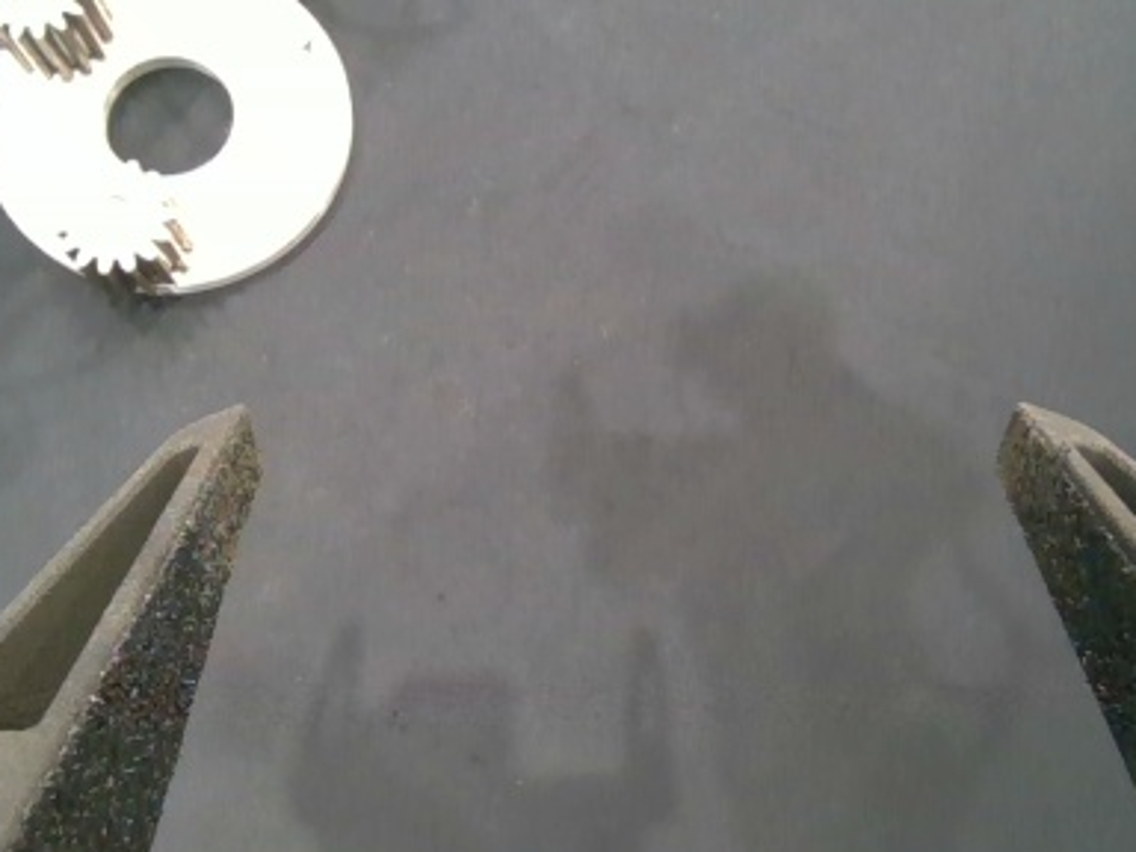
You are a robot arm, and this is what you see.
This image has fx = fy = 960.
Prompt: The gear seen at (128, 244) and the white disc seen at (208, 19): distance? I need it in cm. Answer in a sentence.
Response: The gear seen at (128, 244) and the white disc seen at (208, 19) sit about 10.0 cm from each other.

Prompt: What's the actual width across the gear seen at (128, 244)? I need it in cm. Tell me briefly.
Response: For the gear seen at (128, 244), the width is 3.7 cm.

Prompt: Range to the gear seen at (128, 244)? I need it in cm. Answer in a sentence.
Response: Looking through the camera, the gear seen at (128, 244) is about 34.5 cm away.

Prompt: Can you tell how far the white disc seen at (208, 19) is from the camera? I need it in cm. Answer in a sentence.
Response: Looking through the camera, the white disc seen at (208, 19) is about 37.2 cm away.

